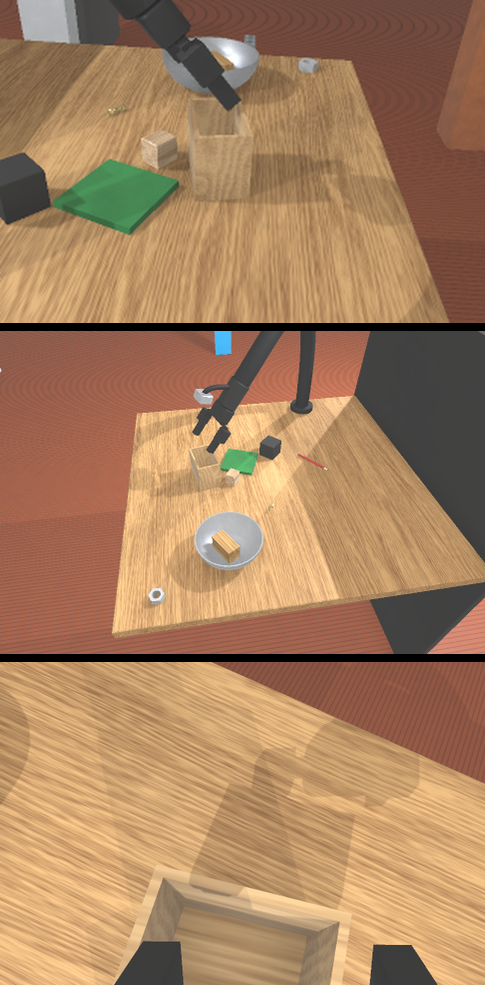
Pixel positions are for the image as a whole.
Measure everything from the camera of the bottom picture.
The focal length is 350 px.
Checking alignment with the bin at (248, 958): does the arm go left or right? left
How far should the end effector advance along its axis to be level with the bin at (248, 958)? around 0.103 meters
